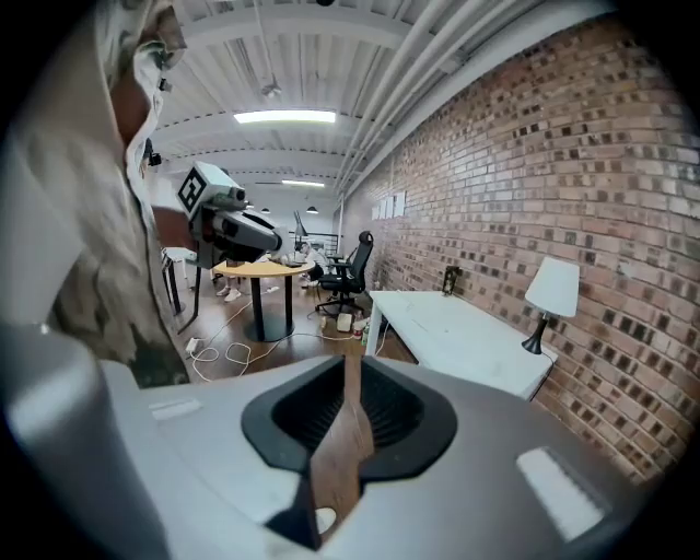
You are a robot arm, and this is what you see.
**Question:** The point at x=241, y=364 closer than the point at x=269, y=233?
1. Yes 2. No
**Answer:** 2

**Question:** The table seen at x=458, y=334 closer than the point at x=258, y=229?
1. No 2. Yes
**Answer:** 1

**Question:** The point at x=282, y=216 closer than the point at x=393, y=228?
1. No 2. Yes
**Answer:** 1

